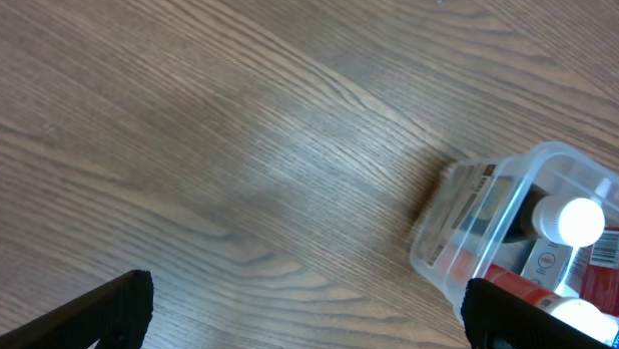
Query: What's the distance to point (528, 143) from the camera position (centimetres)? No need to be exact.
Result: 31 cm
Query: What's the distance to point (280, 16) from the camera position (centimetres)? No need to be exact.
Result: 27 cm
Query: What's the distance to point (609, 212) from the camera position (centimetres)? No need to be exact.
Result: 25 cm
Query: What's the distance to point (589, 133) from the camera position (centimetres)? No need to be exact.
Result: 32 cm
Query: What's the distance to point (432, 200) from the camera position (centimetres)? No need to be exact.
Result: 30 cm
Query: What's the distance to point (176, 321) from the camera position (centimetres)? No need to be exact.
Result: 27 cm
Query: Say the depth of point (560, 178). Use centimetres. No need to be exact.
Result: 22 cm
